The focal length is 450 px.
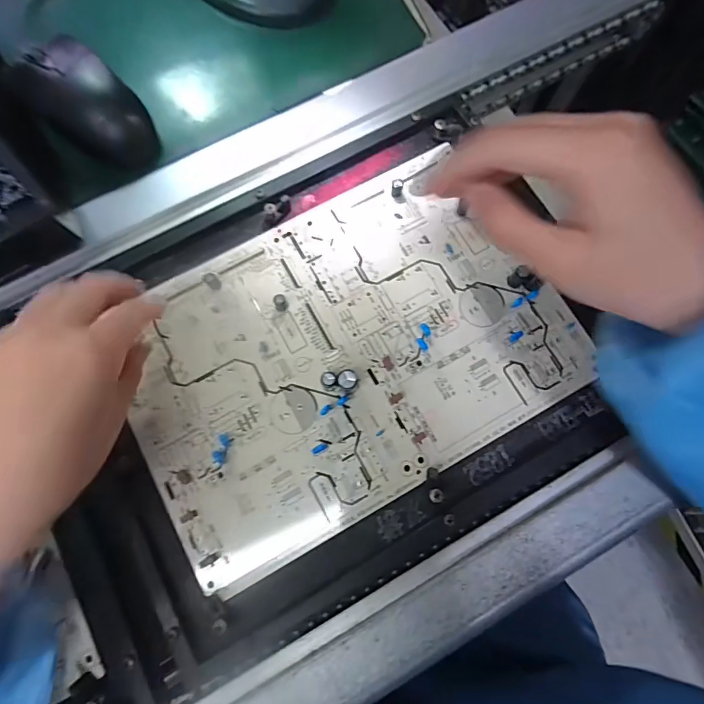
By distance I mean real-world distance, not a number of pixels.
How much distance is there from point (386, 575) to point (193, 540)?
0.117 m

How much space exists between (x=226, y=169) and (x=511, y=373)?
0.810 ft

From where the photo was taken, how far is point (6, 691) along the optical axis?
17.3cm

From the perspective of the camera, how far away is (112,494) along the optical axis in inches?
10.53

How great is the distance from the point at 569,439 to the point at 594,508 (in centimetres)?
4.2

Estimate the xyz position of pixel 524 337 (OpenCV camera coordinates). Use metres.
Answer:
(0.116, -0.009, 0.299)

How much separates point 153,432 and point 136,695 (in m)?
0.142

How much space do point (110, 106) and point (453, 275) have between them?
26.6 cm

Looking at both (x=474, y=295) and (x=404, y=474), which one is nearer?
(x=404, y=474)

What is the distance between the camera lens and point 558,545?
0.255m

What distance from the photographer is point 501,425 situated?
28.3 centimetres

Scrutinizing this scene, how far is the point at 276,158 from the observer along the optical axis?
0.328 meters

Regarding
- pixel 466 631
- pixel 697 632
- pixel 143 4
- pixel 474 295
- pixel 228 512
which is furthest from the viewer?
pixel 697 632

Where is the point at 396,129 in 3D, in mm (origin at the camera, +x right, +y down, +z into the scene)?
(33, -165, 332)

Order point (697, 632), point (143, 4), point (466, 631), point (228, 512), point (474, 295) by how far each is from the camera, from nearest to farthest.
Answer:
point (466, 631) < point (228, 512) < point (474, 295) < point (143, 4) < point (697, 632)

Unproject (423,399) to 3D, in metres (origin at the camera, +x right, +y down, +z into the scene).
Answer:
(0.046, 0.031, 0.288)

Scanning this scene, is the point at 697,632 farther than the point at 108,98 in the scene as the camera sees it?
Yes

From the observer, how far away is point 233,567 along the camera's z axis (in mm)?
263

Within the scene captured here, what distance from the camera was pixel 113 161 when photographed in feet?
1.061

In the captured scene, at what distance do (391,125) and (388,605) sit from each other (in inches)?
12.64

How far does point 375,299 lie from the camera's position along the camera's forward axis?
0.304 meters

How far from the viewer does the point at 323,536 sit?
10.51 inches
